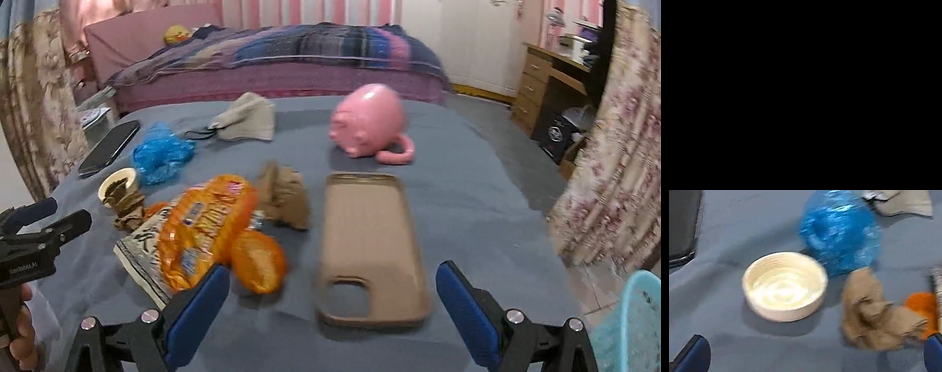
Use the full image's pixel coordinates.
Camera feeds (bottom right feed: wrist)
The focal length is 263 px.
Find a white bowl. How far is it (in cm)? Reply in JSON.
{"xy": [784, 286], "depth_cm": 20.1}
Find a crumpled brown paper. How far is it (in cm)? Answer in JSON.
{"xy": [870, 318], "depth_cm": 15.0}
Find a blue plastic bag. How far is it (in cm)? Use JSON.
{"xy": [841, 229], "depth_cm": 20.6}
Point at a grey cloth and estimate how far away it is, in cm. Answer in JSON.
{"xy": [901, 193], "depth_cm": 30.1}
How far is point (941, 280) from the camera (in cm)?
19.4
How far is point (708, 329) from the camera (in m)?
0.172
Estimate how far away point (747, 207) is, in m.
0.303
